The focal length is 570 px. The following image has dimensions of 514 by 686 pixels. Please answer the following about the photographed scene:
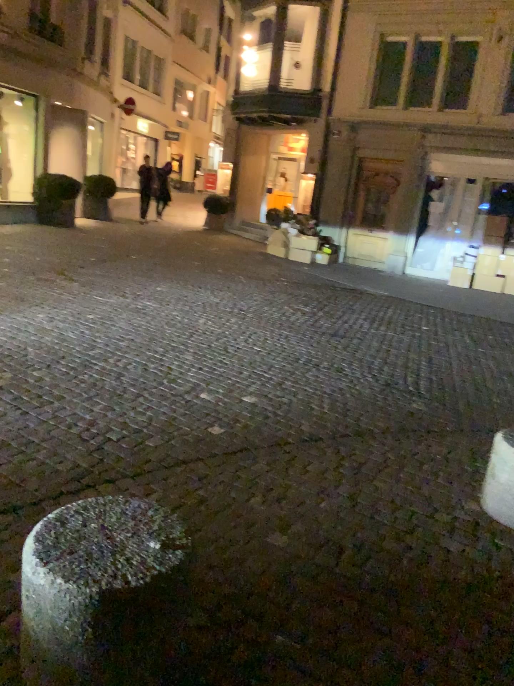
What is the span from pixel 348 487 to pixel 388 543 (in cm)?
49

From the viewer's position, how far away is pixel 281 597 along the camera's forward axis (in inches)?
81.6

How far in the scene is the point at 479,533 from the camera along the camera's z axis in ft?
8.79

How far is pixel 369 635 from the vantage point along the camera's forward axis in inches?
76.0

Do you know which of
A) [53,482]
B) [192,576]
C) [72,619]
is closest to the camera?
[72,619]

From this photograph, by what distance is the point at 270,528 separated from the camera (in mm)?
2502

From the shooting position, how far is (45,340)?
457 centimetres

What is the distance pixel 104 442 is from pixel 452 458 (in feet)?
6.84

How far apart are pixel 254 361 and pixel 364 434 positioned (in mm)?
1449

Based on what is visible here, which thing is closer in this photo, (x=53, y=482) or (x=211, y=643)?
(x=211, y=643)

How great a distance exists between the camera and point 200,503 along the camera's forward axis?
263 cm

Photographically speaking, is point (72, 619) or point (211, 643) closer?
point (72, 619)

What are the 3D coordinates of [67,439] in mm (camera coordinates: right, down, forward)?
(-1027, 564, 3082)

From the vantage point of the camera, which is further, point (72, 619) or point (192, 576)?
point (192, 576)

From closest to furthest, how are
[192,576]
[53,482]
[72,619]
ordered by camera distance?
1. [72,619]
2. [192,576]
3. [53,482]

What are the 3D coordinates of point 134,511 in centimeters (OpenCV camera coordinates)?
(-39, 56, 179)

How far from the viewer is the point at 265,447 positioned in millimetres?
3332

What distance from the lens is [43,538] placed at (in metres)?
1.61

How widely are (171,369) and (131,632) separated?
2958mm

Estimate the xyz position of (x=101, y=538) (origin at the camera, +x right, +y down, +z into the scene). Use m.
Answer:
(-0.45, 0.59, 1.64)

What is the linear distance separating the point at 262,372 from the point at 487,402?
1.89 meters

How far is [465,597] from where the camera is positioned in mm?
2197

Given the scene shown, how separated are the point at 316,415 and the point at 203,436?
36.6 inches
